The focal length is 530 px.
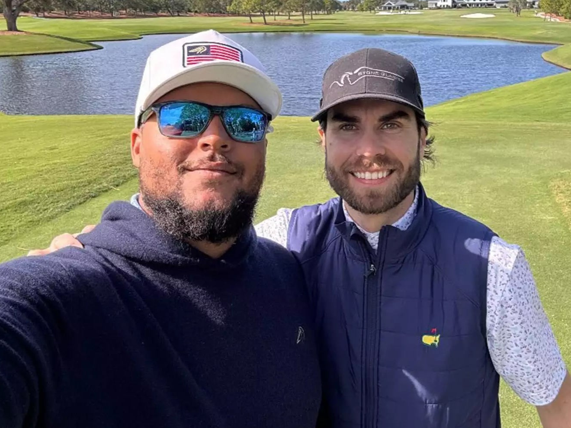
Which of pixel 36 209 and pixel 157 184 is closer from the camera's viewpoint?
pixel 157 184

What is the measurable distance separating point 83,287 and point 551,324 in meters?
3.20

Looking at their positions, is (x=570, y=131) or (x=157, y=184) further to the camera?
(x=570, y=131)

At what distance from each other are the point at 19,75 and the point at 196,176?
113 ft

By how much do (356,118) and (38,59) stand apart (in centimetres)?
4338

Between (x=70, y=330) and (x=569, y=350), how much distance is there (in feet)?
10.2

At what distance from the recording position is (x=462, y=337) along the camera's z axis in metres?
1.83

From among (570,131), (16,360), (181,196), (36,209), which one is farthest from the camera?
(570,131)

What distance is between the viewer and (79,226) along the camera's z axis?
547 centimetres

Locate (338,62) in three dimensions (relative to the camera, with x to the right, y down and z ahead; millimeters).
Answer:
(216, -622, 2185)

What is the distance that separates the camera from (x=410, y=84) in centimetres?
208

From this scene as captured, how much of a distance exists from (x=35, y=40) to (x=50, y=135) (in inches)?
1646

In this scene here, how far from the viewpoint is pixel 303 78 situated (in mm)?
30776

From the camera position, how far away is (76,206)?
20.3ft

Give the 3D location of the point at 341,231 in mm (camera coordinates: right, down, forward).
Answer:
(219, 70, 2072)

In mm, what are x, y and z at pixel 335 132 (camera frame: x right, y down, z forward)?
(203, -333, 2156)

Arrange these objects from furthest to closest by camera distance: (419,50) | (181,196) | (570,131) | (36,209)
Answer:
(419,50) > (570,131) > (36,209) > (181,196)

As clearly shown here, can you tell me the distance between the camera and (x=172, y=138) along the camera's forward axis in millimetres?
1867

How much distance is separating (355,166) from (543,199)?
4719mm

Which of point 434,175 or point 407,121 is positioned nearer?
point 407,121

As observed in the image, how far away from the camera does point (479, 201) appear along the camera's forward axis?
600cm

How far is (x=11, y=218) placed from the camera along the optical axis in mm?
5778

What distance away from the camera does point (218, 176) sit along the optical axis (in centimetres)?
184
